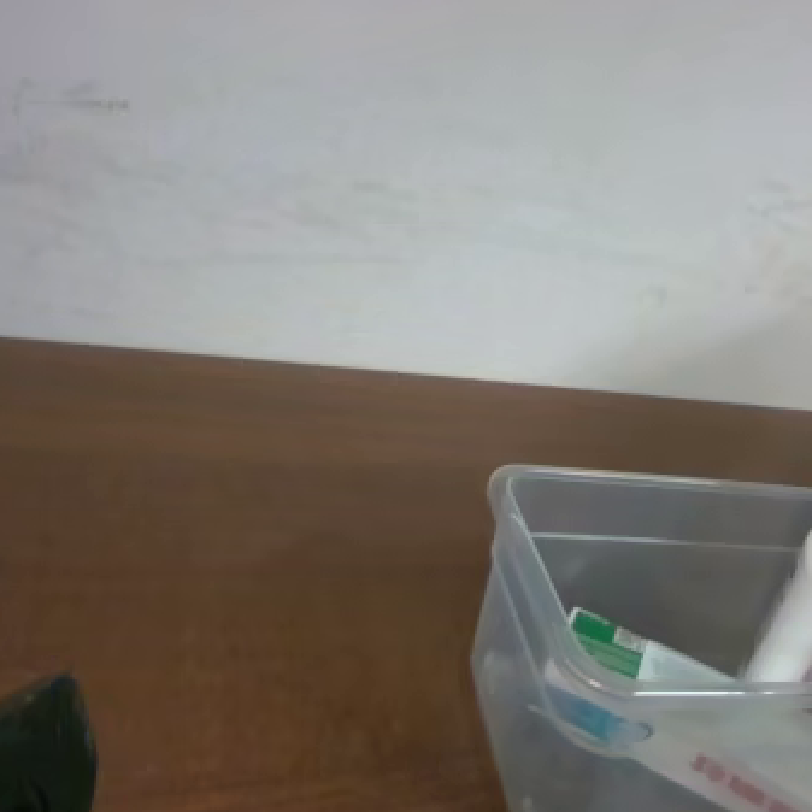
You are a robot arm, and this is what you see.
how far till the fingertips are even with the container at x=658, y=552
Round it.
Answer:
24 cm.
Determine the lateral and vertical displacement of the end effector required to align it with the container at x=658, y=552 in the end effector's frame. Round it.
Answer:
It's 9 cm right and 14 cm down.
